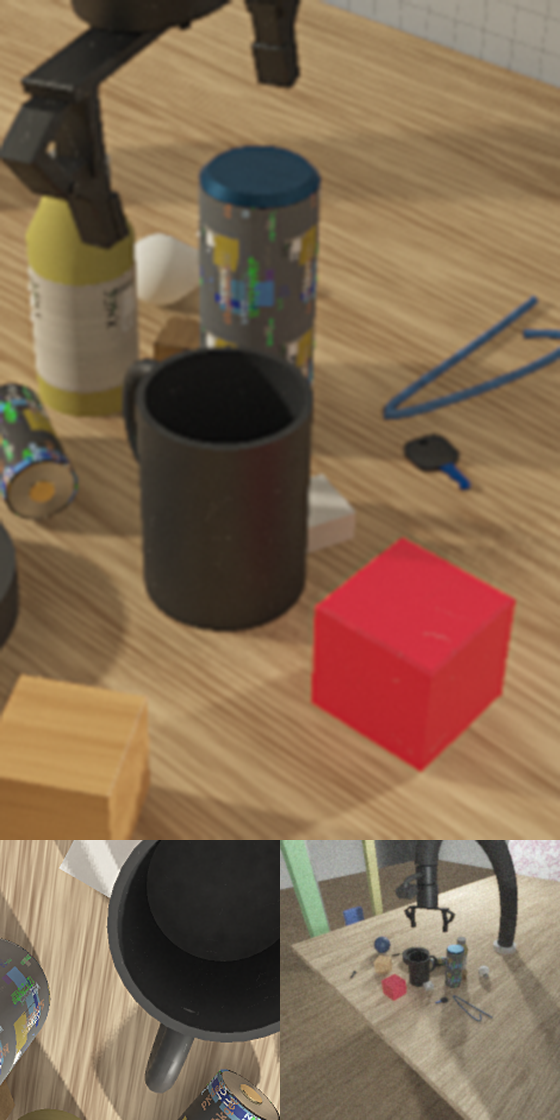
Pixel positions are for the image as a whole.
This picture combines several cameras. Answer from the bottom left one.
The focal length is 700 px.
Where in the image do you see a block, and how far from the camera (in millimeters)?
[102, 847], 277 millimeters

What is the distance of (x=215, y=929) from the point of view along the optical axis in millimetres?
291

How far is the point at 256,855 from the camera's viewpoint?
0.282 meters

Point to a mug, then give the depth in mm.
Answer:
(228, 927), 290 mm

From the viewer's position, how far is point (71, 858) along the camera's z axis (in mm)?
279

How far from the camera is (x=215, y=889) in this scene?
287mm
